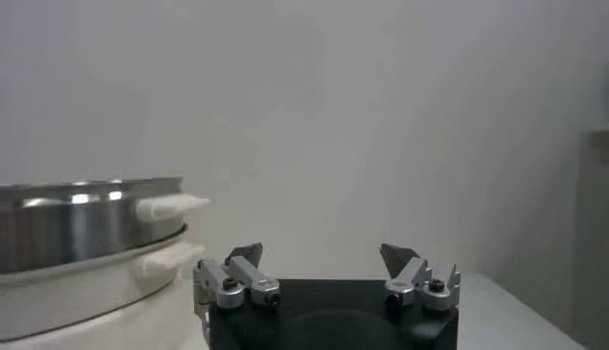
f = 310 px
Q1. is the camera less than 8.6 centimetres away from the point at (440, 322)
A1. No

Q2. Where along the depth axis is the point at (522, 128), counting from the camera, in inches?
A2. 25.3 inches or so.

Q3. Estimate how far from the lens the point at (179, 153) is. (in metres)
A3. I'd estimate 0.680 metres.

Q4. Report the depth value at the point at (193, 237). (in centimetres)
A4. 69.1 centimetres from the camera.

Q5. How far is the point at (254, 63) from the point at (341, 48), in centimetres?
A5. That's roughly 18.5 centimetres.

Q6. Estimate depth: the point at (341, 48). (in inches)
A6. I'd estimate 25.6 inches.

